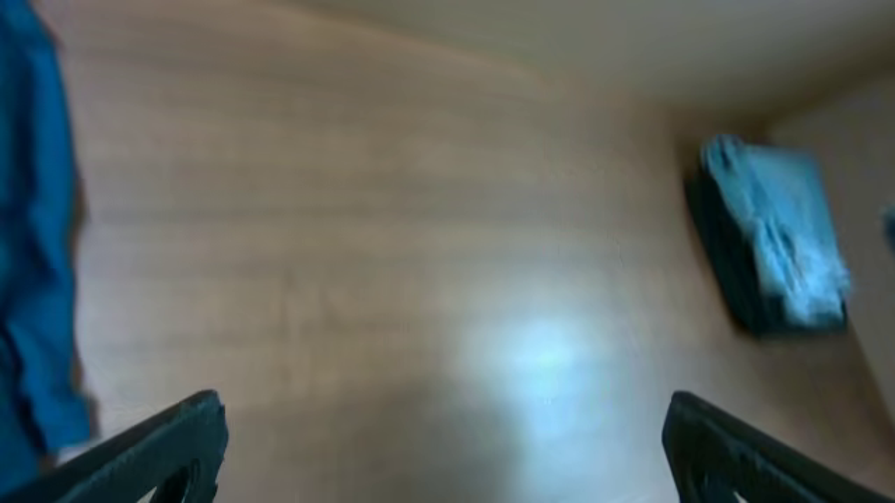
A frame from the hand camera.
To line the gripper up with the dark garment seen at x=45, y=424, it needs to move 227 mm left.
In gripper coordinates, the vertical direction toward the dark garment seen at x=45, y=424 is down.
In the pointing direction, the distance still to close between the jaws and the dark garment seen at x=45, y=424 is 114 mm.
